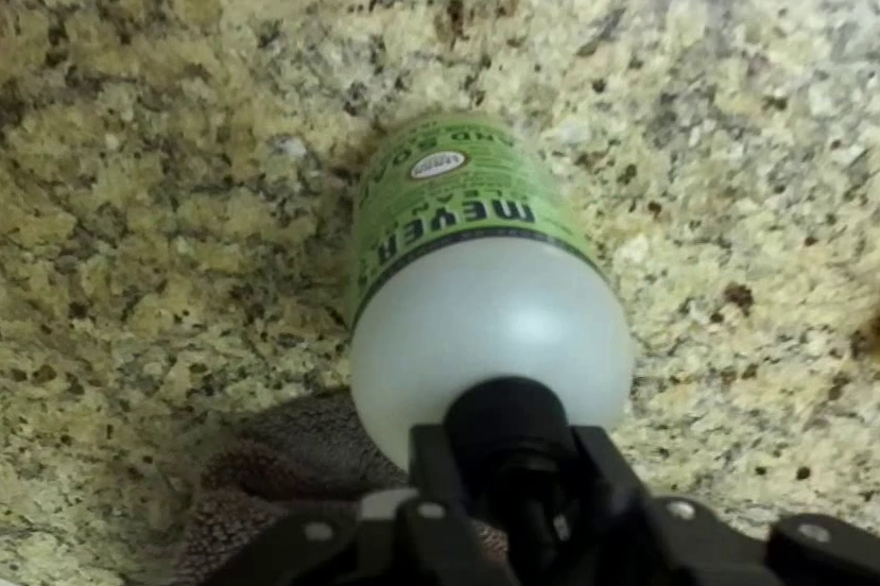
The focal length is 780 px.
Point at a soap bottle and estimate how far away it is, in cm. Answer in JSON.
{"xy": [484, 304], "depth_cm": 16.7}
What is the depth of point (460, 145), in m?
0.223
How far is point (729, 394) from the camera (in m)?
0.311
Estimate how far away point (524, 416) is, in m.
0.155
